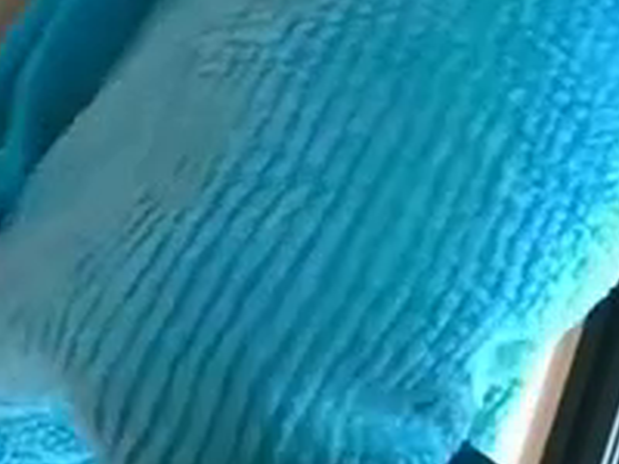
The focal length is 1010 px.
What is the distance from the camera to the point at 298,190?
0.286 feet

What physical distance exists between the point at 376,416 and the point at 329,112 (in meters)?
0.027

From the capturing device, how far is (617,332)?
0.339 meters

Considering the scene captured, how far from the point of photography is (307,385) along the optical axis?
0.082m

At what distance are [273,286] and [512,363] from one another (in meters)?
0.023

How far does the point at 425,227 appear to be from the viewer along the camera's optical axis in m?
0.087

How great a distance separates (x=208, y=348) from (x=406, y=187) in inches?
0.86

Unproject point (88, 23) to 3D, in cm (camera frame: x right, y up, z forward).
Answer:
(-2.6, 2.5, 12.1)

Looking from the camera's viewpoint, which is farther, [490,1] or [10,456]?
[10,456]

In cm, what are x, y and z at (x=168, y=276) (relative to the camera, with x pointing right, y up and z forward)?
(-1.2, -0.4, 8.7)

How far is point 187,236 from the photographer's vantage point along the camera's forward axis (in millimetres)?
87

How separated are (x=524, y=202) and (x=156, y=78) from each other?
0.122 ft

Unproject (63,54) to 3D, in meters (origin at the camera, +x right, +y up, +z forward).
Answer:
(-0.029, 0.021, 0.120)

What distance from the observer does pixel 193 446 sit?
0.083 m

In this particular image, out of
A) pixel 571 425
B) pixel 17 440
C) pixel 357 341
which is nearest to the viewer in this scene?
pixel 357 341

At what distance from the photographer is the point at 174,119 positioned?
9.4 centimetres

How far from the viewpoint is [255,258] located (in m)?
0.086

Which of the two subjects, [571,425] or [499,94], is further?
[571,425]

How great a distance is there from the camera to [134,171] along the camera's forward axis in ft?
0.307

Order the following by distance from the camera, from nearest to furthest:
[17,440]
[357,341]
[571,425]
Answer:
1. [357,341]
2. [17,440]
3. [571,425]

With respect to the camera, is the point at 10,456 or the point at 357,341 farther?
the point at 10,456
